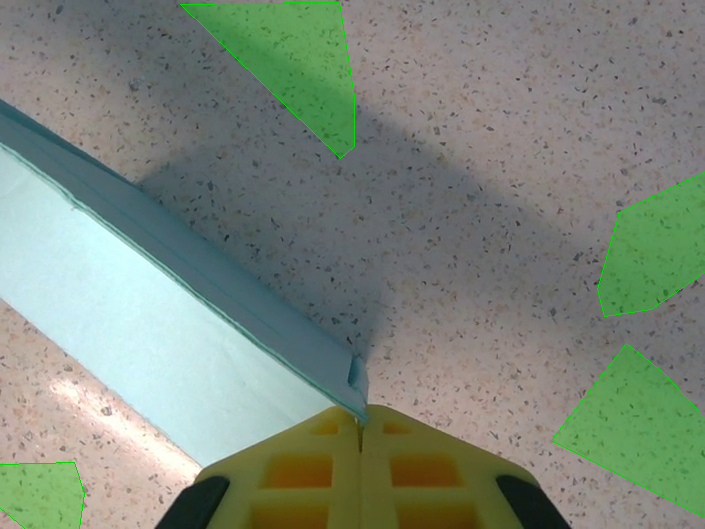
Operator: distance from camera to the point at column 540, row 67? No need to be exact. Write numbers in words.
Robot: two hundred thirty-two millimetres
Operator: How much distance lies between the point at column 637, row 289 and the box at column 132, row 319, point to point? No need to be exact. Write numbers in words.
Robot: two hundred thirty millimetres
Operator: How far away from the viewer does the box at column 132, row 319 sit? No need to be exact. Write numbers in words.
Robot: one hundred twenty millimetres
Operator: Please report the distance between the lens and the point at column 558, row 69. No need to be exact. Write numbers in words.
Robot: two hundred thirty-two millimetres
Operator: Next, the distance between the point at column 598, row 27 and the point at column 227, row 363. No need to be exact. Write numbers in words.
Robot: two hundred fifty-nine millimetres
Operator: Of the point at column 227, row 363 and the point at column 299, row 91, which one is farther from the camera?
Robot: the point at column 299, row 91
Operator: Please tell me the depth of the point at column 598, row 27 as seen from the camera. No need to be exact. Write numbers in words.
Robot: two hundred thirty-four millimetres
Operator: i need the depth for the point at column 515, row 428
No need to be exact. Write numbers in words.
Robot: two hundred thirteen millimetres
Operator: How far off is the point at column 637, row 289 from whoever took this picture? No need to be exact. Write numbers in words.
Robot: two hundred nineteen millimetres
